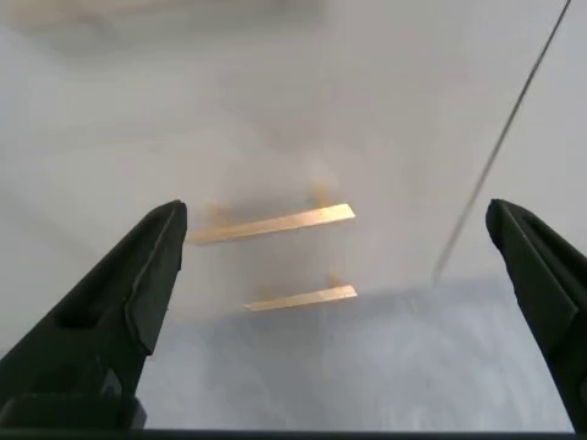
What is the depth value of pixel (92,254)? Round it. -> 14 inches.
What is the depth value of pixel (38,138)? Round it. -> 9 inches.
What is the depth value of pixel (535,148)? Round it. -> 12 inches.
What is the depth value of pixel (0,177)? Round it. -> 10 inches.
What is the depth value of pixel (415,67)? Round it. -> 9 inches.
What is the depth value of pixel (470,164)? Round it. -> 13 inches.
